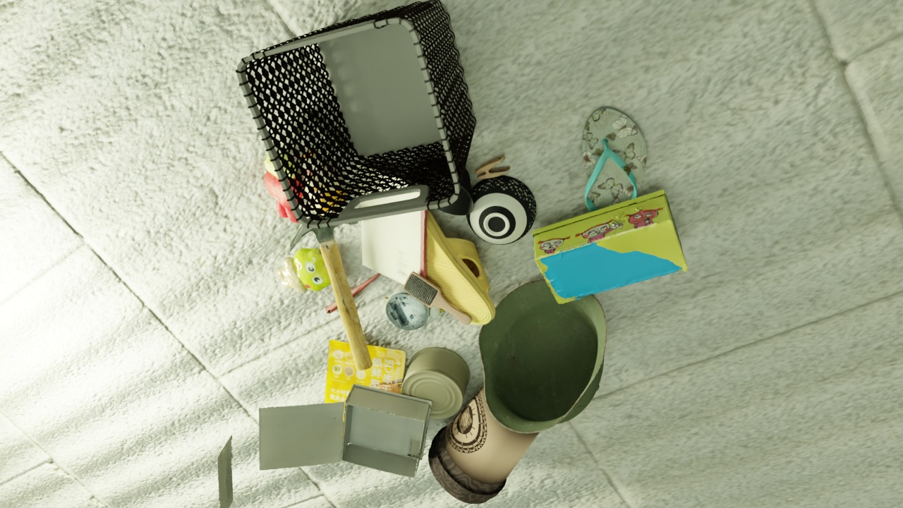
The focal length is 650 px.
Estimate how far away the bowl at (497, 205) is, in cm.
108.3
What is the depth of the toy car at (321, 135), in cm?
109.2
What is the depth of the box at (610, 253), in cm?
104.1
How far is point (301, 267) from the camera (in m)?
1.216
